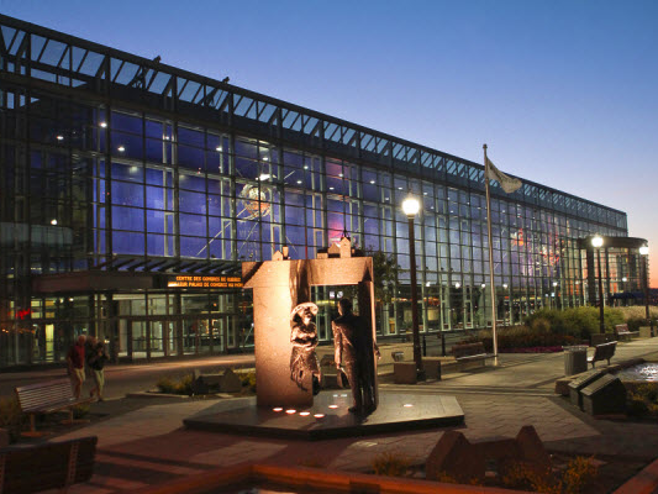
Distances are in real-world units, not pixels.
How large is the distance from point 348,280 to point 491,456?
5.74 m

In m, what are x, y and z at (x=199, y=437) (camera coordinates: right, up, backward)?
(-2.13, -3.13, -10.68)

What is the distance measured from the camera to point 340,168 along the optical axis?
49043 mm

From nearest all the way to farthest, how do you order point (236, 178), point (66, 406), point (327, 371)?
point (66, 406), point (327, 371), point (236, 178)

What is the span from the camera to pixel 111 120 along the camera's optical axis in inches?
1377

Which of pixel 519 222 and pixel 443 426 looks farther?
pixel 519 222

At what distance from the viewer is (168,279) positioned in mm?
33759

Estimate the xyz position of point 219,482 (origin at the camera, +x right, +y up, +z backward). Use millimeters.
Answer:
(-1278, -2736, -7577)

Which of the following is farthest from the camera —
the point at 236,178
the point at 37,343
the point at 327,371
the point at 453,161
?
the point at 453,161

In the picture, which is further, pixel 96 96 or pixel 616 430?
pixel 96 96

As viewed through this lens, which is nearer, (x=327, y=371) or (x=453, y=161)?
(x=327, y=371)

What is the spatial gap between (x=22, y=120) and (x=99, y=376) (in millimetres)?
19674

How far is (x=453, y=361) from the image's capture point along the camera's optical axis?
22.2 meters

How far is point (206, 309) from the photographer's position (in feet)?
125

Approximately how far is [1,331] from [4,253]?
3.64 metres

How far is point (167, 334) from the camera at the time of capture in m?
35.3

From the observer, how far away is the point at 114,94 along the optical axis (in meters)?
35.1

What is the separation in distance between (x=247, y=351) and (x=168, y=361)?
246 inches

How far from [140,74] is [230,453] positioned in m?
31.4

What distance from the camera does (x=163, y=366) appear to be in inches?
1207

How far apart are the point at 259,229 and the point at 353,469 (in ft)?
112

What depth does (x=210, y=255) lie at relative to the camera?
126 ft

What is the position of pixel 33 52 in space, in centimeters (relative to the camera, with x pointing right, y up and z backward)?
(-1451, 956, -3194)
